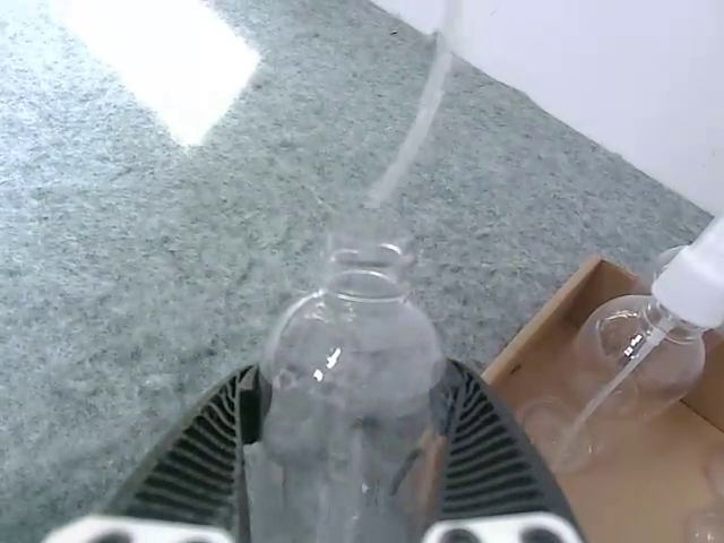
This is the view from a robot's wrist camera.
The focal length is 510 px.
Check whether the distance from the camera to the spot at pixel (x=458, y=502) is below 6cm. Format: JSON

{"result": false}

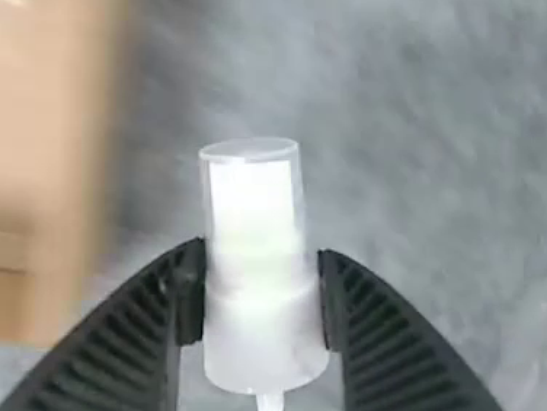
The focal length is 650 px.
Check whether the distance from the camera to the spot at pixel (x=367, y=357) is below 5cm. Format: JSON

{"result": false}

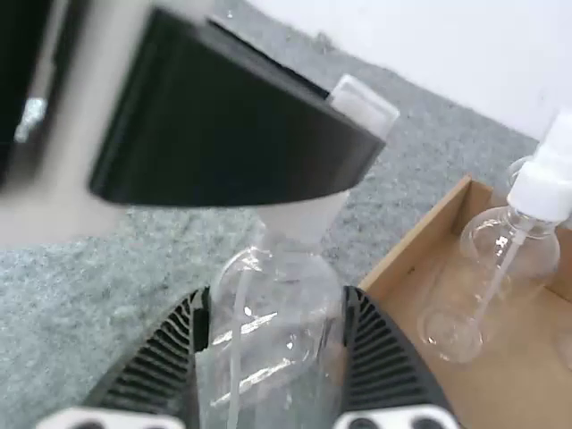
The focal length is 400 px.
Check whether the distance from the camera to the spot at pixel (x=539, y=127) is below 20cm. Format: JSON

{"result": false}

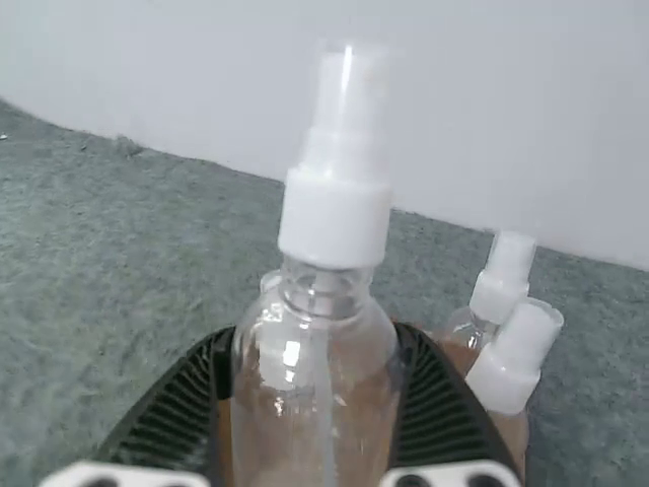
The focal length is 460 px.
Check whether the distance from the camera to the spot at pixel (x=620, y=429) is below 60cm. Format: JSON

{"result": true}

